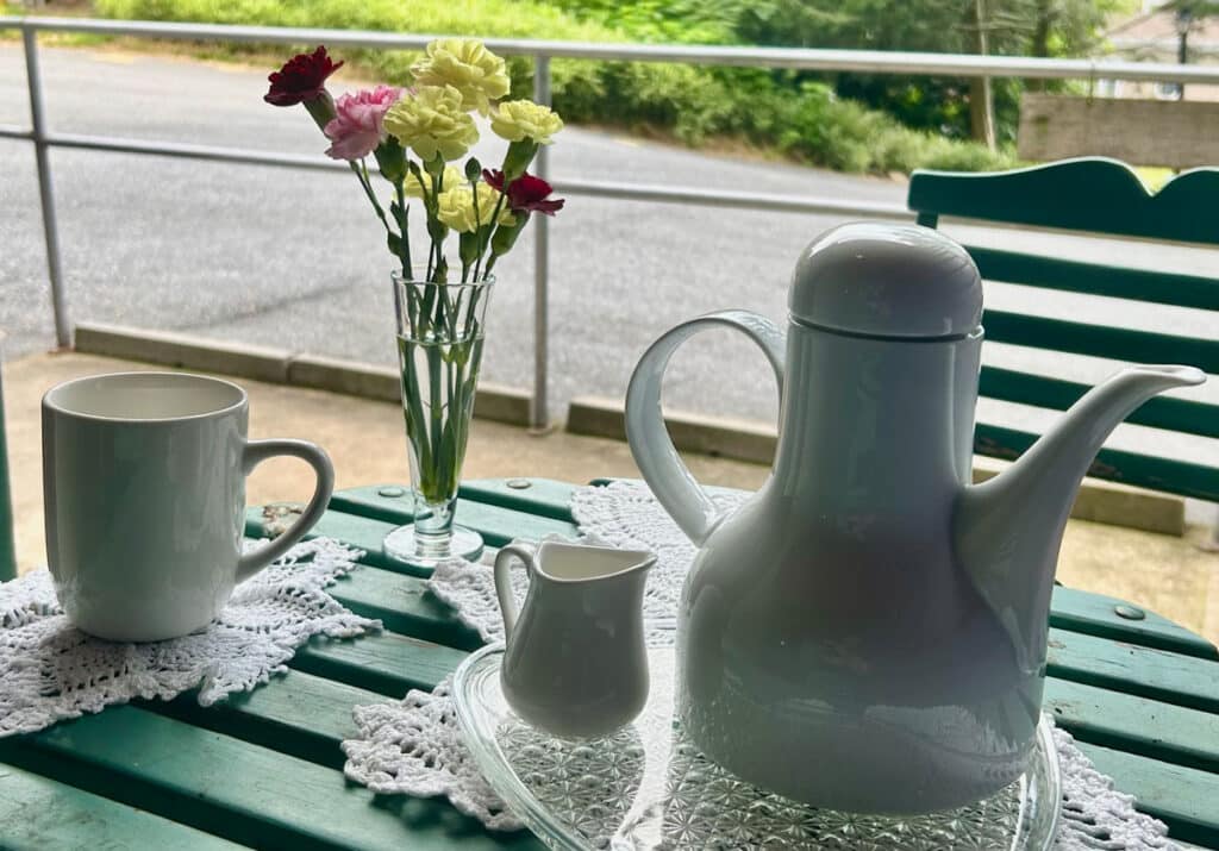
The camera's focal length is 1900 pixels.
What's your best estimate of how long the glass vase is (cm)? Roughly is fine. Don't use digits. fifteen centimetres
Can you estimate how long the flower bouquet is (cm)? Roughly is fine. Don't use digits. twenty-seven centimetres
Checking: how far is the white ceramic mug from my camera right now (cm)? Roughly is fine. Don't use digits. eighty-eight centimetres
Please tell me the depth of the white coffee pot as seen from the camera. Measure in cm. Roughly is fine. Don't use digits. seventy-five centimetres
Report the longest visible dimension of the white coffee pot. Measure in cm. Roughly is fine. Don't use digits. twenty-three centimetres
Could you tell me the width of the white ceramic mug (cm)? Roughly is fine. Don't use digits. thirteen centimetres
